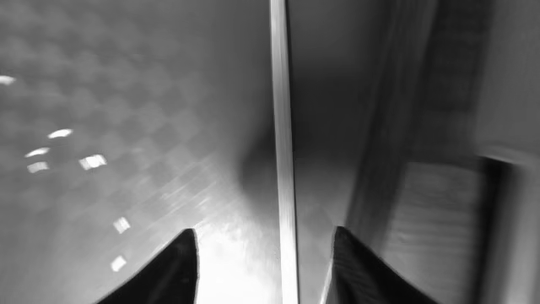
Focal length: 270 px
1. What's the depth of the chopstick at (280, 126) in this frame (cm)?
~12.6 cm
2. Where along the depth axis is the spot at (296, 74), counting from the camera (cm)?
~12.5 cm
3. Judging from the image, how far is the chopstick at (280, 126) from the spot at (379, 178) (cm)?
~5.3 cm
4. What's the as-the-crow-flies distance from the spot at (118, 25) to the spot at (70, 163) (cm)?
~7.0 cm
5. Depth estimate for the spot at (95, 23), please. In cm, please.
~12.6 cm
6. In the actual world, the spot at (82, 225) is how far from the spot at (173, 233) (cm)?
~4.7 cm
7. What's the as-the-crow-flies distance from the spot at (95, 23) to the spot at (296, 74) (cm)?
~9.6 cm
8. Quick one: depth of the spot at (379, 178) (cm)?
~12.8 cm
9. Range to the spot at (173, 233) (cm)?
~13.4 cm
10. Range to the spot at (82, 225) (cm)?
~13.6 cm
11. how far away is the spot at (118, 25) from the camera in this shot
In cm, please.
~12.6 cm
